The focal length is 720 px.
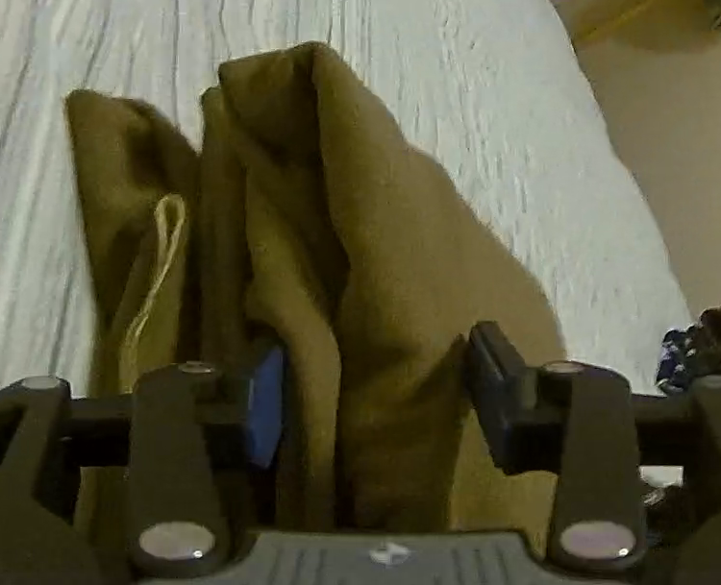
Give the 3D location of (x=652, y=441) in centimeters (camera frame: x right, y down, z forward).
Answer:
(4.0, 2.2, 9.3)

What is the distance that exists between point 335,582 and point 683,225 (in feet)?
7.261

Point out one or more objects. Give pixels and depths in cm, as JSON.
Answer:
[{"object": "olive garment", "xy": [307, 222], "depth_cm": 16.3}]

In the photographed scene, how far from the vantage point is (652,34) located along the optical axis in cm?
221.2

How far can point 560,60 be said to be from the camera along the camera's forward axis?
4.077ft

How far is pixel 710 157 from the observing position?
202.5 cm

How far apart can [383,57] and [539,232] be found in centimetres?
23.5

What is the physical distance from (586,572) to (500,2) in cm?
107.5

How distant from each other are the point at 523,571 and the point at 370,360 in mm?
83

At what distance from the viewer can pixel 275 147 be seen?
17.0 cm

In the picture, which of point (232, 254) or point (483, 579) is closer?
point (483, 579)

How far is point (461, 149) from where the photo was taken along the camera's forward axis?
1.744 ft

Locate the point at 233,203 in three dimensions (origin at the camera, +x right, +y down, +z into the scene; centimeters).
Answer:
(-3.1, -2.1, 17.0)

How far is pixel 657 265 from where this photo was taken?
1097 millimetres

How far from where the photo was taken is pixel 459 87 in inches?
24.36

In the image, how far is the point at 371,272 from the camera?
0.486 feet

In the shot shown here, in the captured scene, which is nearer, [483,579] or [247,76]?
[483,579]

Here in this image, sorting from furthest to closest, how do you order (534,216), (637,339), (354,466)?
(637,339)
(534,216)
(354,466)
